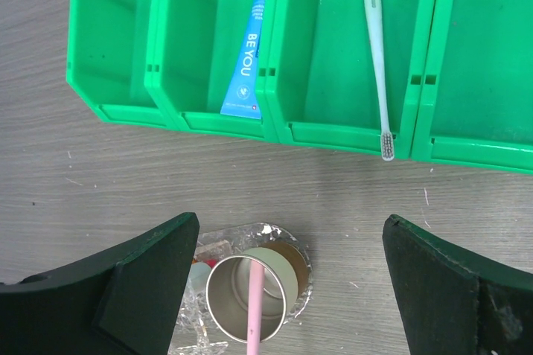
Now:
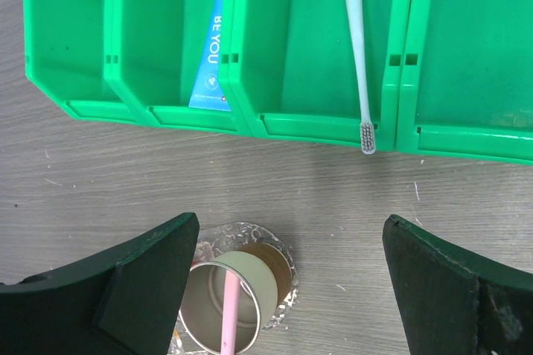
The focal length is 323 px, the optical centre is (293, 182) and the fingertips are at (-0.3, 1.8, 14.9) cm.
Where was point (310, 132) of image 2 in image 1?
[334, 140]
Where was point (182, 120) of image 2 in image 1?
[211, 125]
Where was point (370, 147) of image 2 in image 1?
[390, 154]
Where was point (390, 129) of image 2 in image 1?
[407, 140]
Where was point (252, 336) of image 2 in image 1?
[276, 325]
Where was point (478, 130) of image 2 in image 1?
[484, 142]
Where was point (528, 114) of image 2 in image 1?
[526, 130]
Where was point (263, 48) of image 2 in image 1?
[292, 64]
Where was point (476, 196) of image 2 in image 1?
[479, 202]
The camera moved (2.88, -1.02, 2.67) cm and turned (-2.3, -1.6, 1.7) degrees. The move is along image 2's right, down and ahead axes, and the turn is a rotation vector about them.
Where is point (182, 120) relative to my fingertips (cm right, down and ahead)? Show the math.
Same point in image 1: (211, 125)
Lens distortion: small
Without the rotation = (211, 125) rotated by (2.3, 1.6, -1.7) degrees = (218, 114)
Parallax in x = 218 - 182 = 36 px
Pixels from centre = 218 - 293 = -75 px
Depth = (focal length * move right - pixels from centre * move ahead) / parallax = (323 * 2.88 - (-75) * 2.67) / 36 = (930.24 - (-200.25)) / 36 = 1130.49 / 36 = 31.4 cm
Right of the camera = (x - centre x) * depth / focal length = (182 - 293) * 31.4 / 323 = -10.8 cm
Down from the camera = (y - centre y) * depth / focal length = (120 - 182) * 31.4 / 323 = -6.0 cm
From the fingertips = (right, down, depth) - fingertips = (-10.8, -6.0, 31.4) - (-0.3, 1.8, 14.9) = (-10.5, -7.8, 16.5) cm
If I closed now, would that point be between the fingertips? no
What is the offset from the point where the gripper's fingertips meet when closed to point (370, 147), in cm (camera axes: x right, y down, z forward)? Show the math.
Same point in image 1: (390, 154)
Lens distortion: small
Without the rotation = (390, 154) rotated by (2.3, 1.6, -1.7) degrees = (399, 138)
Parallax in x = 399 - 370 = 29 px
Pixels from centre = 399 - 293 = 106 px
Depth = (focal length * move right - pixels from centre * move ahead) / parallax = (323 * 2.88 - 106 * 2.67) / 29 = (930.24 - 283.02) / 29 = 647.22 / 29 = 22.3 cm
Right of the camera = (x - centre x) * depth / focal length = (370 - 293) * 22.3 / 323 = 5.3 cm
Down from the camera = (y - centre y) * depth / focal length = (147 - 182) * 22.3 / 323 = -2.4 cm
From the fingertips = (right, down, depth) - fingertips = (5.3, -2.4, 22.3) - (-0.3, 1.8, 14.9) = (5.6, -4.2, 7.4) cm
If I closed now, would that point be between the fingertips? no
